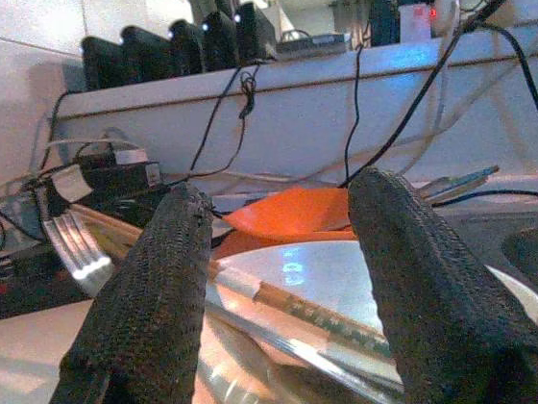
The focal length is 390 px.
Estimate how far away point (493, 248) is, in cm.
41.0
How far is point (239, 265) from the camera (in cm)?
24.8
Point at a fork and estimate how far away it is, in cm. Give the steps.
Pixel: (74, 245)
Endpoints: (63, 263), (94, 239)
Size in the image = √((94 − 63)² + (263 − 239)²) = 39 px
Actual size ≈ 1.9 cm
Distance from the camera = focal length × actual size ÷ size in the image = 390 × 1.9 ÷ 39 = 19.0 cm
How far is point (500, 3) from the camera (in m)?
0.508
